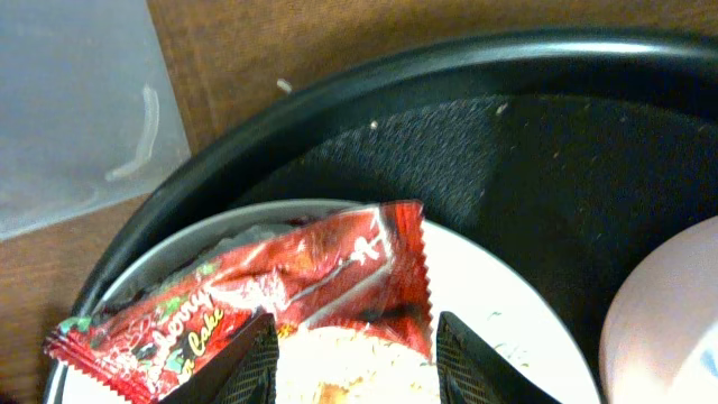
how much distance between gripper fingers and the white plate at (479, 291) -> 0.054 m
